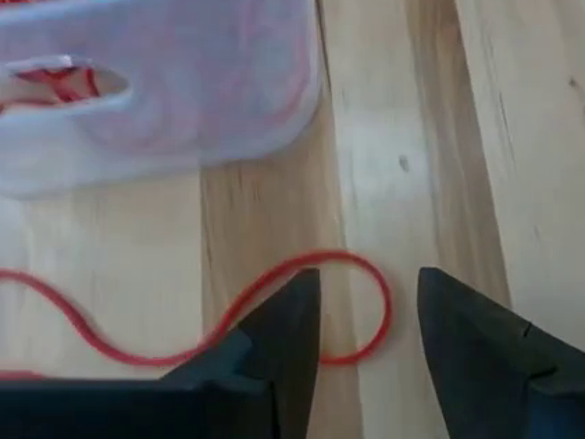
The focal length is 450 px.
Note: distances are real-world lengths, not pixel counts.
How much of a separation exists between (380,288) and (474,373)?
2.18 inches

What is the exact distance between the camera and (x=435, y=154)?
132mm

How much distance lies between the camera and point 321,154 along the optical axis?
139 mm

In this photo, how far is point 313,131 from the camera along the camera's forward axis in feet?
0.464

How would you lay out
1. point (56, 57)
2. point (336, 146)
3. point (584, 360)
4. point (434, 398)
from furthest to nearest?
point (336, 146) > point (434, 398) > point (56, 57) > point (584, 360)

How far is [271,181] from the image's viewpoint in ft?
0.460

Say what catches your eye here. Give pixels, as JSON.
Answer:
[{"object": "loose red band", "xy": [150, 361]}]

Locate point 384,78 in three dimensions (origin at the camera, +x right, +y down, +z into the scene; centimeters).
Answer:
(3.0, -4.5, 14.1)

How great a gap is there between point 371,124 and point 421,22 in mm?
40

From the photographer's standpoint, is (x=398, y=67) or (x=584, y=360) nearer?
(x=584, y=360)

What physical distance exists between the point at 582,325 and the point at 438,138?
2.60 inches

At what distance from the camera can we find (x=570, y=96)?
0.129m

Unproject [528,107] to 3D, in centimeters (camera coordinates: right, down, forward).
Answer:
(7.2, -3.4, 13.0)

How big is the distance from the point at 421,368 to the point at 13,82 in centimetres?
16.3

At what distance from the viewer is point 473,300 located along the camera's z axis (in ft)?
0.272

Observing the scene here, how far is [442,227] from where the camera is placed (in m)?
0.127

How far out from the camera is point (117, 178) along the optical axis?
15.0 centimetres

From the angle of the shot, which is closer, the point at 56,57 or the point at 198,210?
the point at 56,57
